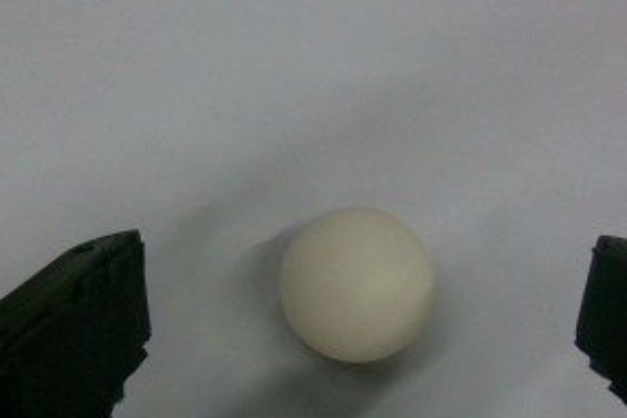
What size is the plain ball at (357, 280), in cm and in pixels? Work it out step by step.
Real span ≈ 3.8 cm
Opposite edges: (357, 207), (357, 361)
Span in pixels = 361 - 207 = 154 px
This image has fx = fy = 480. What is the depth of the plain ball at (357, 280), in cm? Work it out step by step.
Depth = focal length · real span / span in pixels = 480 · 3.8 / 154 = 11.8 cm
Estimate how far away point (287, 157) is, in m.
0.160
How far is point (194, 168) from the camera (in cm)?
15.7
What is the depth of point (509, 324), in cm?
14.3
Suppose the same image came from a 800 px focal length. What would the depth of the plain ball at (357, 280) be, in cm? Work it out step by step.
Depth = focal length · real span / span in pixels = 800 · 3.8 / 154 = 19.7 cm
